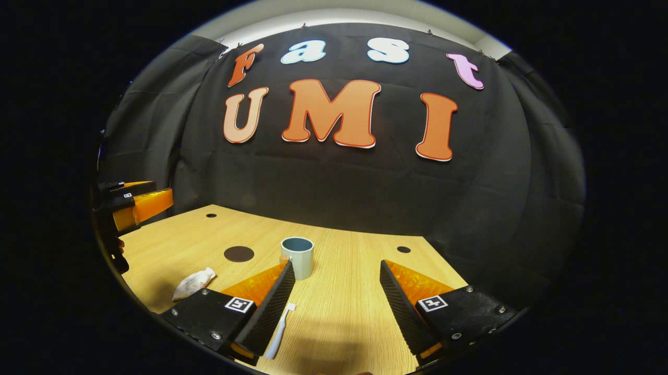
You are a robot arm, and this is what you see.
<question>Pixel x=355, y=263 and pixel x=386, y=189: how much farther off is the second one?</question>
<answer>166 millimeters.</answer>
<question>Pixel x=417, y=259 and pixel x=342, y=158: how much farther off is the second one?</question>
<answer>139 millimeters.</answer>
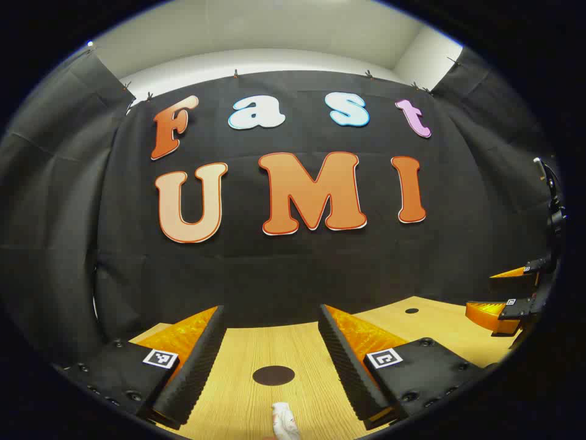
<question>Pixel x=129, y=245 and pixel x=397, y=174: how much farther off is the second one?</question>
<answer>179 millimeters.</answer>
